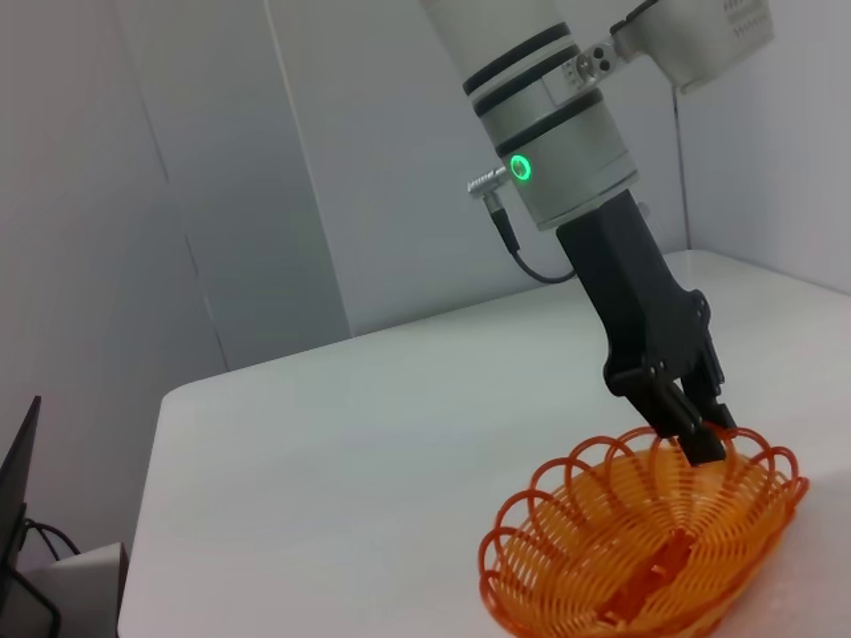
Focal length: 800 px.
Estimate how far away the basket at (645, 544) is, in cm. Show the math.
True size ≈ 14.3 cm
Edges: (491, 532), (782, 532)
Size in the image = 782 − 491 = 291 px
Distance from the camera = focal length × true size / size in the image = 800 × 14.3 / 291 = 39.3 cm
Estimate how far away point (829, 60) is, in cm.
61.5
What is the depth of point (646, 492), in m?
0.449
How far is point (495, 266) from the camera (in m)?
0.863
